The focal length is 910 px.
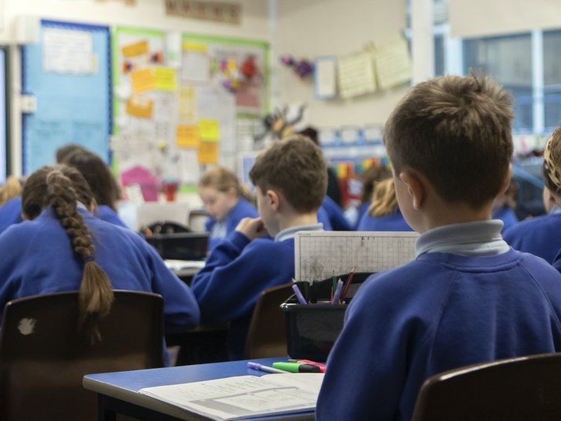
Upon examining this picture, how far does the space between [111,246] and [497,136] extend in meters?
1.46

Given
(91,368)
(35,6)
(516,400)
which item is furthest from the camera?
(35,6)

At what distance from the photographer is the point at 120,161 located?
22.8 ft

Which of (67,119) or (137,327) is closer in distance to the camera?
(137,327)

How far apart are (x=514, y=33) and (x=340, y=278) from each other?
497cm

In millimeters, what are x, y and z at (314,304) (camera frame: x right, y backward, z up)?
(66, -1757, -180)

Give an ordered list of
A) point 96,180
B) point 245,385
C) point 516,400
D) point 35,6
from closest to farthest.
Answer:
point 516,400 → point 245,385 → point 96,180 → point 35,6

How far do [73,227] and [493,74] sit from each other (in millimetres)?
4736

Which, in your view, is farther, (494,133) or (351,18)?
(351,18)

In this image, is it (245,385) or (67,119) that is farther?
(67,119)

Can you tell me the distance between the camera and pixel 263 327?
2.42 metres

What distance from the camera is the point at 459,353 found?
1.19m

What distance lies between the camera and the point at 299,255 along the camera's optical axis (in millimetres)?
1829

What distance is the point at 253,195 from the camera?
5.52 m

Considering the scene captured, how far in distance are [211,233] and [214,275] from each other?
103 inches

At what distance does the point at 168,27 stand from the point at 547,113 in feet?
9.82

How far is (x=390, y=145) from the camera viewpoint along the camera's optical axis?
1285mm

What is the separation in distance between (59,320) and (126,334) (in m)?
0.19

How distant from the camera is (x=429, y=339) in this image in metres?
1.18

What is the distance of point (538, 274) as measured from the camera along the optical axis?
1293 millimetres

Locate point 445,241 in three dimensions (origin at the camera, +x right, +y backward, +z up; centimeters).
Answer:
(22, -124, -4)

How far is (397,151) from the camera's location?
4.16 feet

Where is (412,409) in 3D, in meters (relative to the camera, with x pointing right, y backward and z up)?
(0.17, -1.18, -0.26)
